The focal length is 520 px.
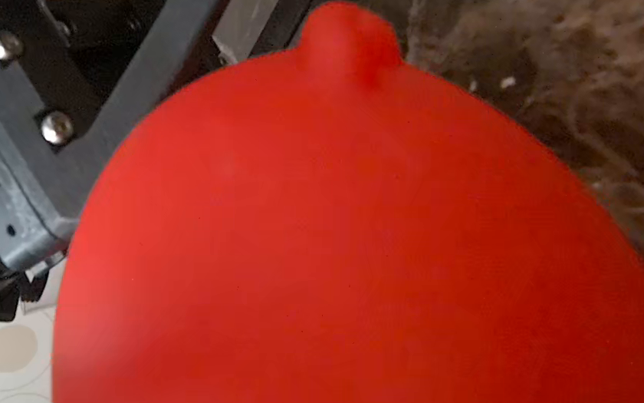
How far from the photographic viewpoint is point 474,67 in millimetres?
136

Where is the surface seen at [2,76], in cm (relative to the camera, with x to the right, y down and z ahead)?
(-7.0, -2.5, 9.9)

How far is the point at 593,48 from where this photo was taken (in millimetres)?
115

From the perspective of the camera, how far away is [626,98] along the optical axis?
11.2cm

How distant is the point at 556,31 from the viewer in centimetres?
12.0

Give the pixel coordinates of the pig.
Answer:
[350,328]

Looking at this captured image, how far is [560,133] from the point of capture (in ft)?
0.403

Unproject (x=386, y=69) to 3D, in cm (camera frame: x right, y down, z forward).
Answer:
(1.0, -2.1, 8.8)

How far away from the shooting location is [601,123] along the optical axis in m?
0.117

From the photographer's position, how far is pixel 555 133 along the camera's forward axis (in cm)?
12.4

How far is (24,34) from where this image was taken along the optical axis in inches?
4.08
